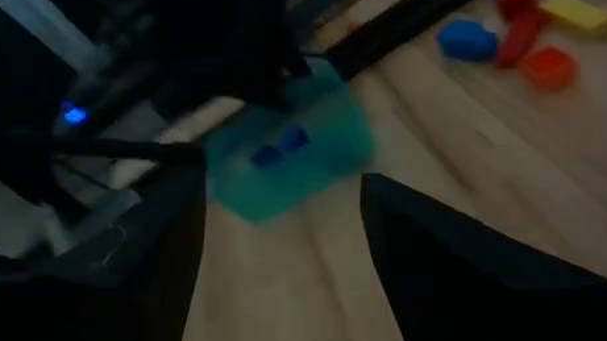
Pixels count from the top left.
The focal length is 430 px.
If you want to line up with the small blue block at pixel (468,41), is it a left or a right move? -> right
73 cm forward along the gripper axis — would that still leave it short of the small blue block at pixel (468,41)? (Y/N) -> N
